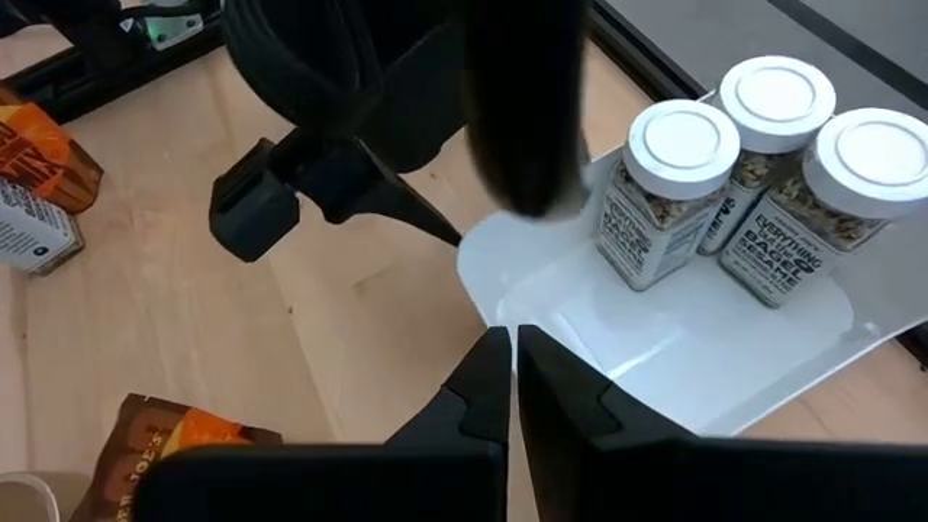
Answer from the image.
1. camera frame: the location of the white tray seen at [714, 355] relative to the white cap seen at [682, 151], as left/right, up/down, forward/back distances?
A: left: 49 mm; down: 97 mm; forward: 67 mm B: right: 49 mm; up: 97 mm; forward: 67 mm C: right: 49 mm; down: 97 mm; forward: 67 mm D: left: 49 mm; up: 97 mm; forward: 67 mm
C
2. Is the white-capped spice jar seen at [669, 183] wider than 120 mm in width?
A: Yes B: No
B
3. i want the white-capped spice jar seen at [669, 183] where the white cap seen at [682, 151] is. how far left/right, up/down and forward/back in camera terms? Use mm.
Right: 6 mm; up: 13 mm; forward: 0 mm.
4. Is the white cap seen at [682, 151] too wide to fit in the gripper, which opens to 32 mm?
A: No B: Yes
B
